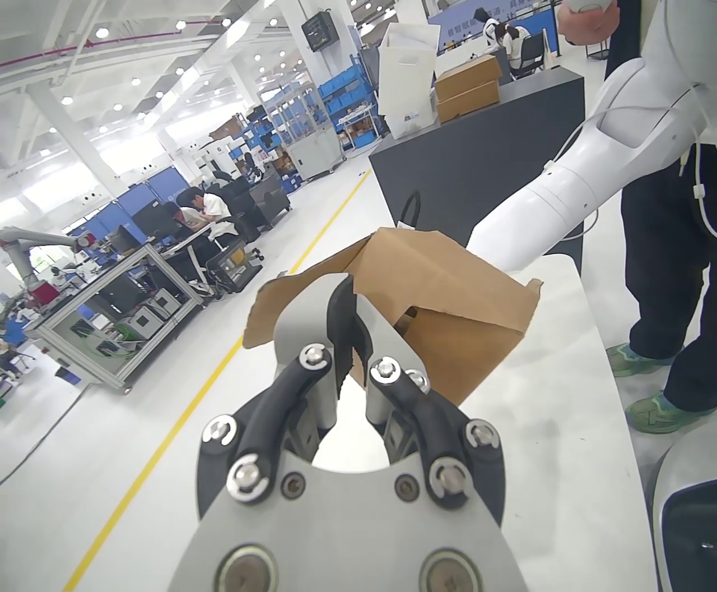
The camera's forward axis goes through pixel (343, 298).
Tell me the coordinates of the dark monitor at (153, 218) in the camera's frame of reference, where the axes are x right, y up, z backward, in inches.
(-80.6, 32.9, -106.3)
